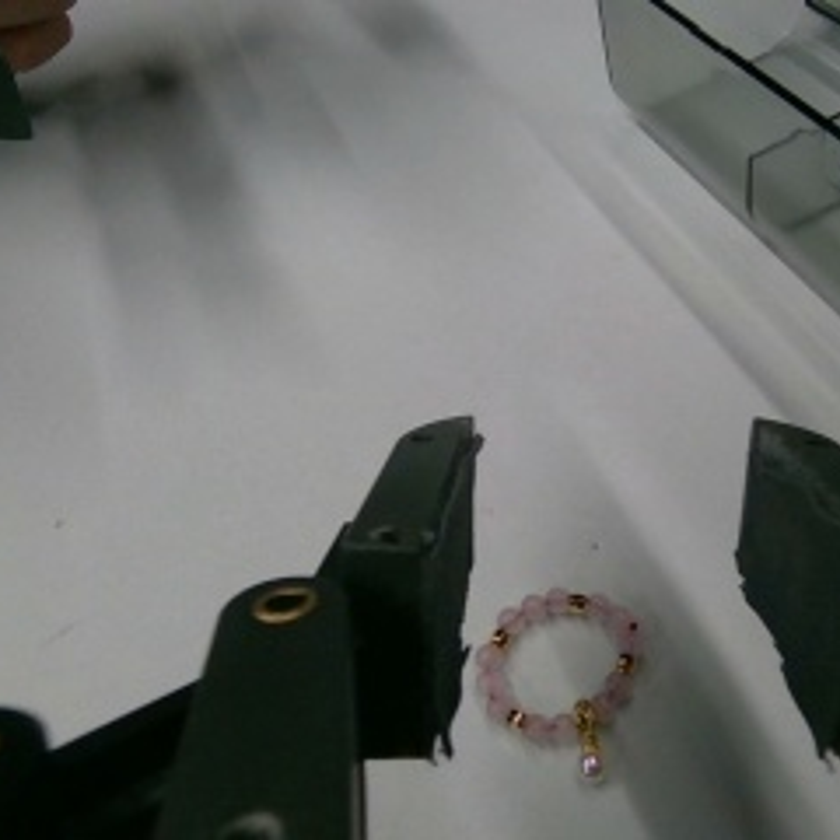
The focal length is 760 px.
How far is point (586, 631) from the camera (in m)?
0.13
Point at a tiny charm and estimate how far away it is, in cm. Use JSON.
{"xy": [554, 729], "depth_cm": 12.4}
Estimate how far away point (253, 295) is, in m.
0.20
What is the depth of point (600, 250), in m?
0.18
